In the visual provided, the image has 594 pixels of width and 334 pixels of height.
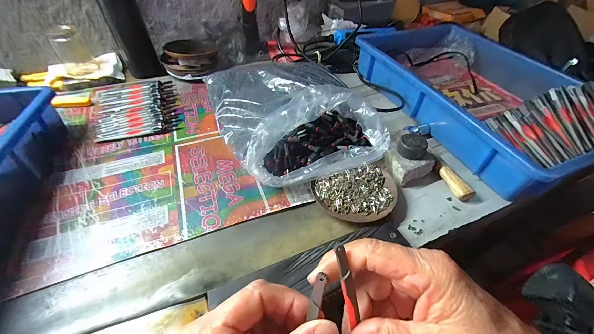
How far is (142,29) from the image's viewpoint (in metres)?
0.520

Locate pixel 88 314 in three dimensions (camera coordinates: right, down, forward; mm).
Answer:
(-203, 144, 254)

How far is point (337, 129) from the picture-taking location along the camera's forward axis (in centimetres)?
43.2

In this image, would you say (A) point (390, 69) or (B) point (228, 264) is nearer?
(B) point (228, 264)

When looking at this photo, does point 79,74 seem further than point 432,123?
Yes

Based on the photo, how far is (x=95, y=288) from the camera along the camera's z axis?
272 millimetres

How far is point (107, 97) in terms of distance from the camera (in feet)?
1.660

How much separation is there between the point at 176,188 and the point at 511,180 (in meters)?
0.458

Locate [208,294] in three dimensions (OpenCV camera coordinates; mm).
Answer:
(-90, 130, 264)

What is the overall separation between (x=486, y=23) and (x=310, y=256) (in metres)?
0.899

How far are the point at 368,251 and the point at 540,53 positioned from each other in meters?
0.744

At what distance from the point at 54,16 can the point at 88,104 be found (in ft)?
0.613

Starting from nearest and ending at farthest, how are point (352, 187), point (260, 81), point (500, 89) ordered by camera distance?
point (352, 187) → point (260, 81) → point (500, 89)

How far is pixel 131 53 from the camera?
530mm

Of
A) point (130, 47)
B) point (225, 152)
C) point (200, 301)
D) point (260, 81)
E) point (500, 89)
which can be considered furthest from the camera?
point (500, 89)

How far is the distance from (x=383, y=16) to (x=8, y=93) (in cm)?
77.2

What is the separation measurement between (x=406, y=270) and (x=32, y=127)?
49.9 cm

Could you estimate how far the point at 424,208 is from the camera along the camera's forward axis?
360mm

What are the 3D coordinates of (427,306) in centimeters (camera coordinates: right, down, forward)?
(7.5, 8.1, 15.0)

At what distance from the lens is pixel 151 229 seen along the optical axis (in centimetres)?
32.0

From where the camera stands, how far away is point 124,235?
0.313m

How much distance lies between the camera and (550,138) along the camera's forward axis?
38.9 cm
